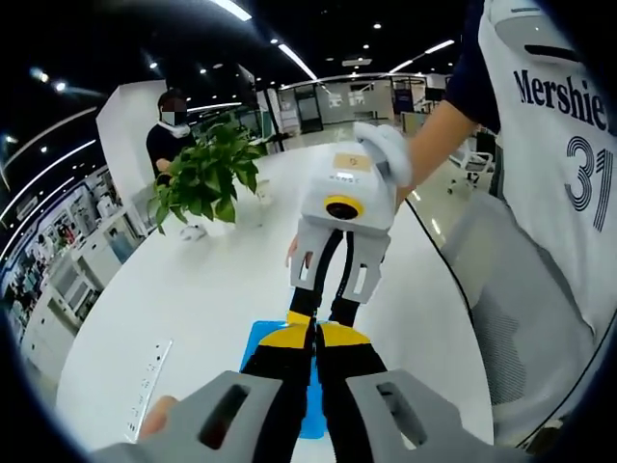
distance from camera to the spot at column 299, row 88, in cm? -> The spot at column 299, row 88 sits about 514.5 cm away.
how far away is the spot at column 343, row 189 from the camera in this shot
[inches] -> 5.0 in from the camera.
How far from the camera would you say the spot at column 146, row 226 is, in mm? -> It's 1754 mm away.
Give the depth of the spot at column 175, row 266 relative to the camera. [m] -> The camera is 0.542 m from the spot at column 175, row 266.
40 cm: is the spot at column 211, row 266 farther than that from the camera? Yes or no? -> yes
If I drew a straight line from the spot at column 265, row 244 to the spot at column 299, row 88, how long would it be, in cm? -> The distance is about 641.3 cm.
